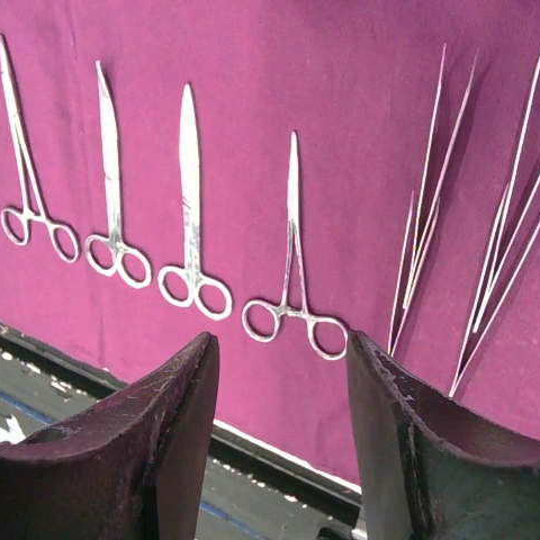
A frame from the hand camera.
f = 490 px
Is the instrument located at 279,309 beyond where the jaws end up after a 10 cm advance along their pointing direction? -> Nope
